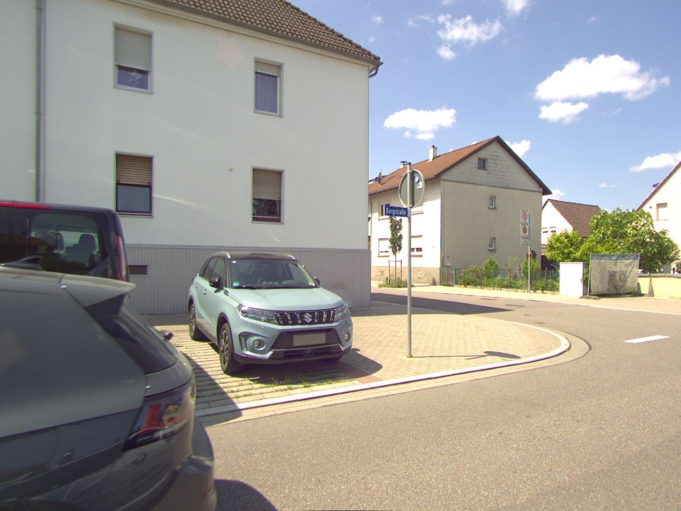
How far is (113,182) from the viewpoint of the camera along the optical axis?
1073cm

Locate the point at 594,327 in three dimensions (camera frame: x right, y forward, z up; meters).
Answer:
(6.17, 10.01, -1.67)

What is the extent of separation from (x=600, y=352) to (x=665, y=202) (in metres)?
36.7

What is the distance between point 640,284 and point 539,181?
1378cm

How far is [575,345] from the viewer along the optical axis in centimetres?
786

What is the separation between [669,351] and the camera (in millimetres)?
7286

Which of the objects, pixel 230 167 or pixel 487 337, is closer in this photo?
pixel 487 337

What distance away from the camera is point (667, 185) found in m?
35.0

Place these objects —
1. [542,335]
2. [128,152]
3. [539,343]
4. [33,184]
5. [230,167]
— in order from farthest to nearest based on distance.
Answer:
[230,167]
[128,152]
[33,184]
[542,335]
[539,343]

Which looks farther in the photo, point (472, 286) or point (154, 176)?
point (472, 286)

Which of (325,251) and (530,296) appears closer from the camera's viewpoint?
(325,251)

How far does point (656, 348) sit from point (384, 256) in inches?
1052

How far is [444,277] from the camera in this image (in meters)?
27.9

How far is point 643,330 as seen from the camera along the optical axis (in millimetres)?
9418

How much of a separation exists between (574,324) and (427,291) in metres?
11.0

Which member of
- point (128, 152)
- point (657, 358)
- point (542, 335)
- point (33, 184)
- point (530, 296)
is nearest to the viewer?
point (657, 358)

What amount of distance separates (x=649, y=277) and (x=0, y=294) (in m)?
24.9

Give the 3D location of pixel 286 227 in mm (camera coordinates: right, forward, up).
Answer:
(-1596, 12512, 795)

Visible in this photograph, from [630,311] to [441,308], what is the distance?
6.14 meters

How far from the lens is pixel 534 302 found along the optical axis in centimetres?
1605

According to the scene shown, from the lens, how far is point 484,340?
8106mm

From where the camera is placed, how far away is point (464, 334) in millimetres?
8826

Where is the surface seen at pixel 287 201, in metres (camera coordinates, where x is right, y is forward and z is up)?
(-1.57, 12.54, 1.54)
